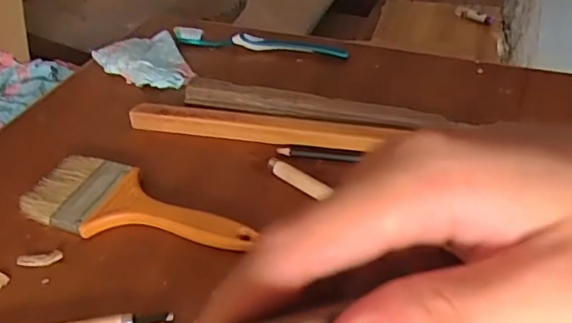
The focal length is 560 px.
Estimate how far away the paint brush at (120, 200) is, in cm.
40.9
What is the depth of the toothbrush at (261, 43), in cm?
58.7
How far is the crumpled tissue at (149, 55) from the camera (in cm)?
56.8
